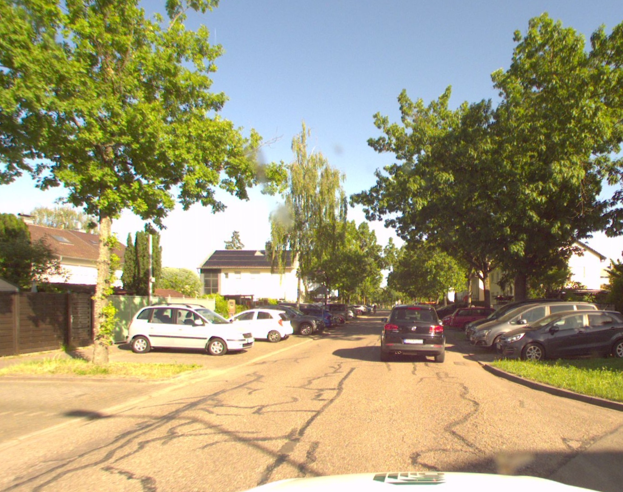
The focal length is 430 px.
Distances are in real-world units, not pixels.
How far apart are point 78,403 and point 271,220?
851 inches

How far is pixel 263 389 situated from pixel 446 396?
3.57m

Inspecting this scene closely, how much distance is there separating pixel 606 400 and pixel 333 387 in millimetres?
4910

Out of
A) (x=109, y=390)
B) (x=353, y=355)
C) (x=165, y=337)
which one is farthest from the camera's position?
(x=165, y=337)

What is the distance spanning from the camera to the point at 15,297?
569 inches

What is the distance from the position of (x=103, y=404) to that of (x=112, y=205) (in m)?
5.14

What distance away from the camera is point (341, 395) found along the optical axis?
7.37 metres

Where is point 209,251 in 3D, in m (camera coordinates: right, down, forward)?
(-13.36, 1.05, 65.46)

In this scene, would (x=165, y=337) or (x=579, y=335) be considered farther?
(x=165, y=337)

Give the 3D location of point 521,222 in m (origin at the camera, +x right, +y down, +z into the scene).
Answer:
(8.53, -1.04, 16.57)

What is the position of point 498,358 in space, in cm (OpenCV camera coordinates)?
(582, 340, 1235)

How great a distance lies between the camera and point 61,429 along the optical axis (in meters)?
6.66

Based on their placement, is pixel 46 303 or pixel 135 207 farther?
pixel 46 303

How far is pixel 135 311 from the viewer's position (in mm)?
19755

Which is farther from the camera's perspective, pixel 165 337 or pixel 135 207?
pixel 165 337

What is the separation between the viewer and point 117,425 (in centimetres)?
652

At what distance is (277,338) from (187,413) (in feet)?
43.8

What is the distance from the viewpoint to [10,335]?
1432 cm

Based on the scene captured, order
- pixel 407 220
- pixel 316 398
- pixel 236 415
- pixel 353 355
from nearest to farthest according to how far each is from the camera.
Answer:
pixel 236 415 < pixel 316 398 < pixel 353 355 < pixel 407 220

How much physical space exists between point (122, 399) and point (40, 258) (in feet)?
38.3

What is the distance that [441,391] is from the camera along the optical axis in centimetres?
727

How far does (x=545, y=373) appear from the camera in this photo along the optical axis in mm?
8645

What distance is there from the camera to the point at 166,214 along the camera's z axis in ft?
44.6
